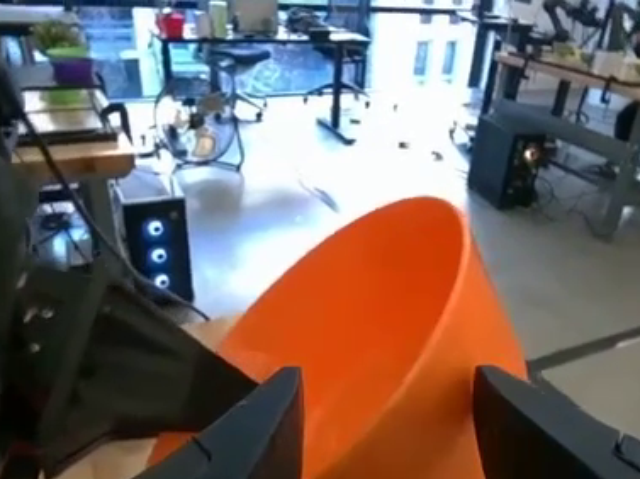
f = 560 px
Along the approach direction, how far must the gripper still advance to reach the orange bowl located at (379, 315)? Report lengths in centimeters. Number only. 9.2
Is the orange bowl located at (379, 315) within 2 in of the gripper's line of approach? yes
